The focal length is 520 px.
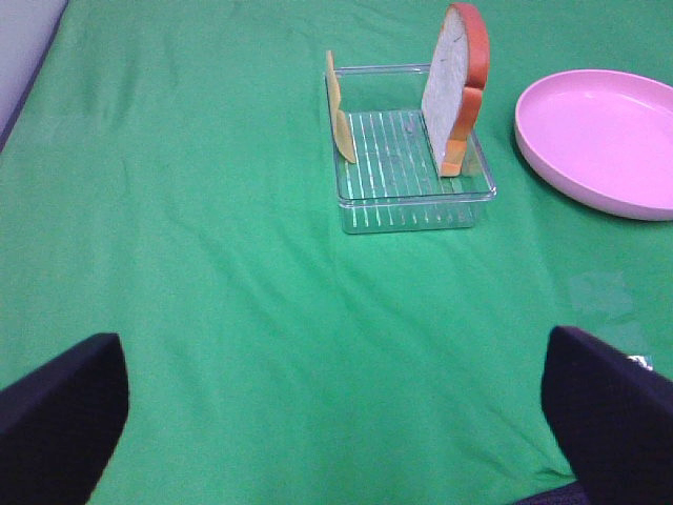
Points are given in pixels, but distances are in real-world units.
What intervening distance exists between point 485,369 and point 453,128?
0.210 meters

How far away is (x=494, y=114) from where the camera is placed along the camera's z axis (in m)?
0.571

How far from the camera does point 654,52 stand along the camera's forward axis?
65.5cm

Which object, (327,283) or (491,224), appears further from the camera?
(491,224)

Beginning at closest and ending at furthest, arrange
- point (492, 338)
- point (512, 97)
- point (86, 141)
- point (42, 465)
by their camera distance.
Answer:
1. point (42, 465)
2. point (492, 338)
3. point (86, 141)
4. point (512, 97)

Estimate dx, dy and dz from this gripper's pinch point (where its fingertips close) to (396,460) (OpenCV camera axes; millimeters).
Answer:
(41, 119, 220)

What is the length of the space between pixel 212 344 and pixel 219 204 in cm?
14.3

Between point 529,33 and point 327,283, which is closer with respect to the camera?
point 327,283

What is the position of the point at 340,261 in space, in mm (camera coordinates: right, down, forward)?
(5, 27, 442)

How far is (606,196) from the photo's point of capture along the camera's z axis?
0.452 m

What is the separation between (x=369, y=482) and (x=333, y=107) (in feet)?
1.099

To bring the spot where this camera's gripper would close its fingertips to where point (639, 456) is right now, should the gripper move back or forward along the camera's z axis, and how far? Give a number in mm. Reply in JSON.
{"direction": "back", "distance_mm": 32}

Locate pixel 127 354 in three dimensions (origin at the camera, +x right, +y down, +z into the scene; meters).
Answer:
(-0.152, 0.092, 0.385)

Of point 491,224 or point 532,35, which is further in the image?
point 532,35

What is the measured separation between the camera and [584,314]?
1.352ft

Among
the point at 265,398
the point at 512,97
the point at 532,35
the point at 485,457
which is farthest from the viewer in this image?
the point at 532,35

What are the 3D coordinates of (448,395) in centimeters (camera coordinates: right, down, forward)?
(8.0, 11.7, 36.8)

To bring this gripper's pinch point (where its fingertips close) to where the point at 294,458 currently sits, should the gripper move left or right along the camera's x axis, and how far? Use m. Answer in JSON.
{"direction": "left", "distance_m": 0.026}

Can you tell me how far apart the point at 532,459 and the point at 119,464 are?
0.268 metres

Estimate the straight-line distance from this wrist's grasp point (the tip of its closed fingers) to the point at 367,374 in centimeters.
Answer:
26.8

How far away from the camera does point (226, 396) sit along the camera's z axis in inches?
14.40

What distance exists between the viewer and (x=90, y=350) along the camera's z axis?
0.105 meters

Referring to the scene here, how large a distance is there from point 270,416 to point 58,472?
0.911ft

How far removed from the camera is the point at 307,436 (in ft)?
1.145

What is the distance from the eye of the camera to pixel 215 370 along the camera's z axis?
0.378 m

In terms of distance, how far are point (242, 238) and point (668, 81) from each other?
531 mm

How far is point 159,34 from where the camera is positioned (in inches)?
26.10
